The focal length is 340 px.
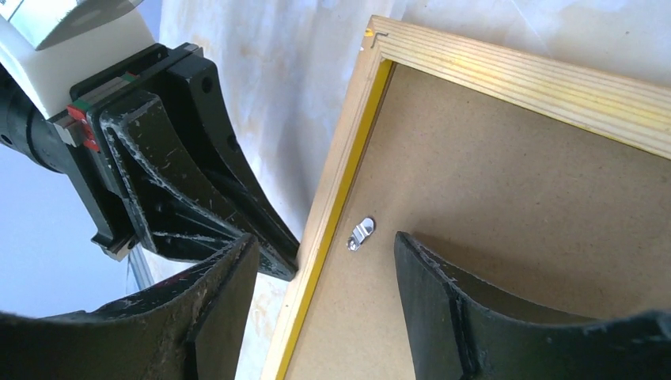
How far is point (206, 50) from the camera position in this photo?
1.082 ft

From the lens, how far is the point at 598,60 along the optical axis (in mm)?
103

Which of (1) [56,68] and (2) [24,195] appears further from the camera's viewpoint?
(2) [24,195]

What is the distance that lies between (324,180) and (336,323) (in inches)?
3.28

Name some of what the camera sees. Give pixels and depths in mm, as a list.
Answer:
- turn clip (361,233): 175 mm

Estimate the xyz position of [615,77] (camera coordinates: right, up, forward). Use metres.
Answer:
(0.075, 0.031, 0.091)

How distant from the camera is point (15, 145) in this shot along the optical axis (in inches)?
6.55

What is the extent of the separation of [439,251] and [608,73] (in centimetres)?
8.3

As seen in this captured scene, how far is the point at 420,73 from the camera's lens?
14.3 cm

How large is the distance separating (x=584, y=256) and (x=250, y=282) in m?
0.117

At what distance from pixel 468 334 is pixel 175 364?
6.2cm

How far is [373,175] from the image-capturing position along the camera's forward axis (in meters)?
0.166

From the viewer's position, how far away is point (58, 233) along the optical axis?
0.552 m

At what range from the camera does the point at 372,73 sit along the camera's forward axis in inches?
5.94

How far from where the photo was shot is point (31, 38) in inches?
4.46

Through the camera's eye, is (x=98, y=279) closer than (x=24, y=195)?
No

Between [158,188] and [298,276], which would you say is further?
[298,276]

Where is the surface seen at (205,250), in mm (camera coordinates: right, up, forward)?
(-71, -32, 186)
